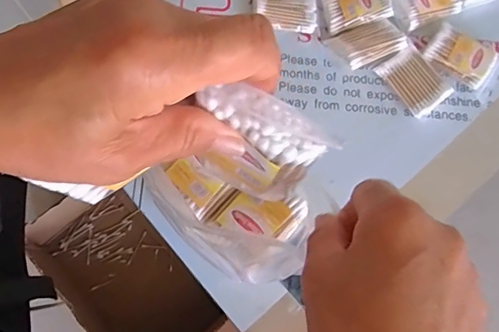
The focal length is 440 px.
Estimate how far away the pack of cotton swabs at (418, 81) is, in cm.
51.5
